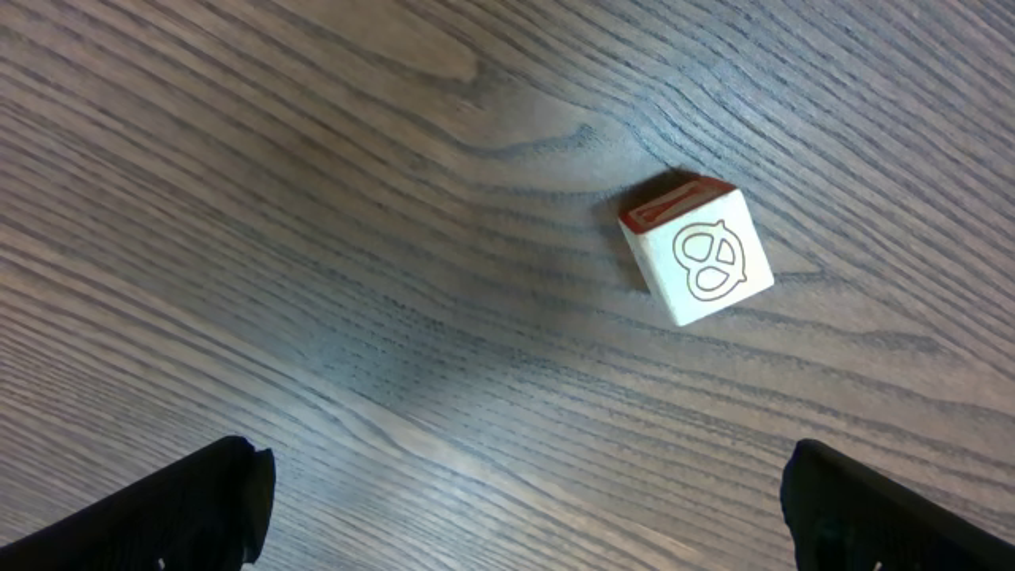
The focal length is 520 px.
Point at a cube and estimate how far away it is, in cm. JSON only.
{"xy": [692, 235], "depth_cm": 13.9}
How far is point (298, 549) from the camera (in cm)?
21.1
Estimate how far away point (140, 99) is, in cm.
15.7
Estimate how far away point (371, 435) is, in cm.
19.4
